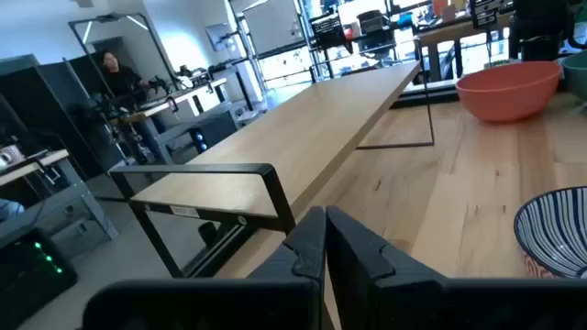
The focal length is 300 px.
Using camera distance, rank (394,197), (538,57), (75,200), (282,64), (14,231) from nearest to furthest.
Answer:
(394,197), (538,57), (14,231), (75,200), (282,64)

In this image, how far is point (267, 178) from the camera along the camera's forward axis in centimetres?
18.1

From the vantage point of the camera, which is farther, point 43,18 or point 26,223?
point 43,18

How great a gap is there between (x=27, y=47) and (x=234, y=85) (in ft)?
8.709

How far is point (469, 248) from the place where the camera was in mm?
311

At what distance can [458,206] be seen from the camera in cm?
37.2

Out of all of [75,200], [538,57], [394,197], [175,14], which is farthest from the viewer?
[175,14]

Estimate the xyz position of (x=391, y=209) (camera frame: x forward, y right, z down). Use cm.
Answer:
(41.3, 13.2, 5.7)

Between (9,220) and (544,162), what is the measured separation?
310.2 cm

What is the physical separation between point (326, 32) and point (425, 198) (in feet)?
15.338

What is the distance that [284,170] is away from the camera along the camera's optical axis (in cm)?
25.3

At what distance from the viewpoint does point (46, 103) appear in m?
3.498

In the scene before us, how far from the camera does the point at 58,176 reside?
238.5cm

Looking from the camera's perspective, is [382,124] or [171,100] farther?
[171,100]

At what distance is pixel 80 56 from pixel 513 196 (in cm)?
474.4

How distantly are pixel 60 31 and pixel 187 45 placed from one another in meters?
1.511

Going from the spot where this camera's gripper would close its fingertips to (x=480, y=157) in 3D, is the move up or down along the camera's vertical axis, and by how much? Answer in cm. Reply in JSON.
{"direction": "up", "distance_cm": 3.6}

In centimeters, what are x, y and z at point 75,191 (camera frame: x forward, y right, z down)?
(243.8, -182.8, 18.8)

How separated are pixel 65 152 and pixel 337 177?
254.8 centimetres

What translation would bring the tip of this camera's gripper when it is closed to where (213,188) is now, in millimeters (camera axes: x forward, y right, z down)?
(155, -84, -1)

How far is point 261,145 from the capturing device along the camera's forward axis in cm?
33.2

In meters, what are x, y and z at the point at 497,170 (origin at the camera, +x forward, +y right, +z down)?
(0.407, 0.279, 0.003)

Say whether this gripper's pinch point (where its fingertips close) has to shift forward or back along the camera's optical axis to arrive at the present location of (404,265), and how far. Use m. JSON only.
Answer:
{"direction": "back", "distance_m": 0.047}

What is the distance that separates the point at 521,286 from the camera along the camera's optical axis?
3.5cm

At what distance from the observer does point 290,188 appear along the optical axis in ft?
0.723

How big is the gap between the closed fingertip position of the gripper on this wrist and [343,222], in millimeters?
21
